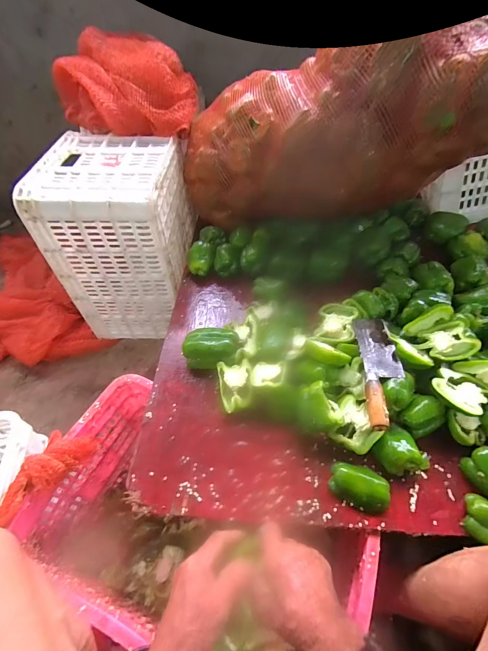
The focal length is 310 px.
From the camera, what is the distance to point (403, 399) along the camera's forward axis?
51.4cm

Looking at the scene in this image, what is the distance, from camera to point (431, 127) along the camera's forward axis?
0.55 m

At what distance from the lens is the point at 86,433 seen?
596 millimetres

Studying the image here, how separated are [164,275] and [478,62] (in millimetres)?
701

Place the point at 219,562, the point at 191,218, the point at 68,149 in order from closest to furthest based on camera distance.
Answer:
the point at 219,562 → the point at 68,149 → the point at 191,218

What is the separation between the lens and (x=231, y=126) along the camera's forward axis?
0.68m

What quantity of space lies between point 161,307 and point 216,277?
20.7 cm

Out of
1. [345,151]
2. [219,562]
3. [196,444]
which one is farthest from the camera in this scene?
[345,151]

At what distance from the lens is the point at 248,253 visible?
2.534 ft

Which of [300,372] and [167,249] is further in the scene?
[167,249]

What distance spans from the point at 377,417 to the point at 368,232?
498 millimetres

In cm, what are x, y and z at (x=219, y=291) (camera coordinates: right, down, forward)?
(-6.1, -8.4, 78.0)

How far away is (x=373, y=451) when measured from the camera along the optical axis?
20.20 inches

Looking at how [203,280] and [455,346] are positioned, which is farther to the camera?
[203,280]

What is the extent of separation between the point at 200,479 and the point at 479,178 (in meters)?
0.90

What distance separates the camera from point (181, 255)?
34.74 inches

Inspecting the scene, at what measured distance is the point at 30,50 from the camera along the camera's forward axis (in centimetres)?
102.2

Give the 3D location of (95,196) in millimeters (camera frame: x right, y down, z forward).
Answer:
(-307, -267, 650)

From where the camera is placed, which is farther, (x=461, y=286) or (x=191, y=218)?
(x=191, y=218)

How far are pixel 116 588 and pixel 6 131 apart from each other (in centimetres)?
151.1

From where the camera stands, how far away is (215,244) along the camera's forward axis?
0.83 m

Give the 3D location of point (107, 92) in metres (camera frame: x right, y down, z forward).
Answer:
(-0.334, -0.568, 0.765)

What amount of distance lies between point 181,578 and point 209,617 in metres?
0.05
